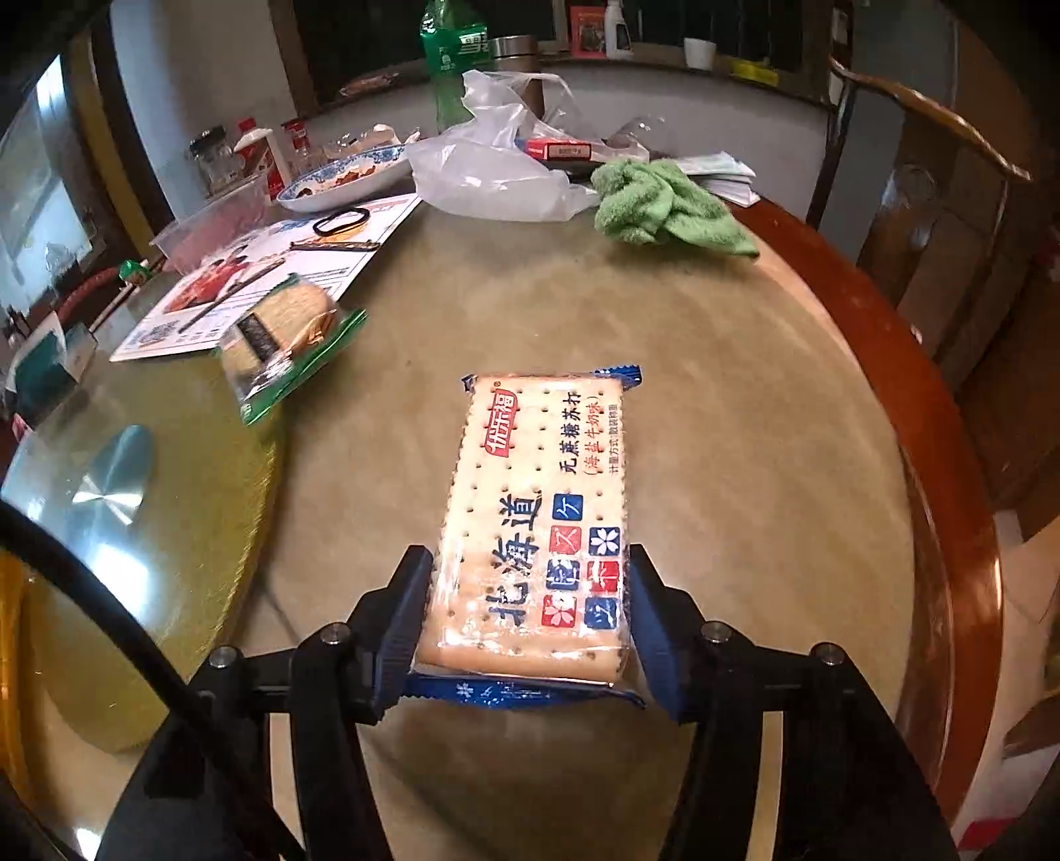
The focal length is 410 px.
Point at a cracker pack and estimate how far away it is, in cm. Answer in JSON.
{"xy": [537, 524], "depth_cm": 11.8}
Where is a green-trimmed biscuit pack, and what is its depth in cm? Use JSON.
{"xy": [292, 338], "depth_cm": 18.0}
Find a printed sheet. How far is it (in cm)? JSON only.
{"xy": [265, 272], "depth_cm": 27.0}
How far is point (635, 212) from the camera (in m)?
0.22
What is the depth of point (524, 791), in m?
0.10
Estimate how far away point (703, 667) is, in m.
0.07
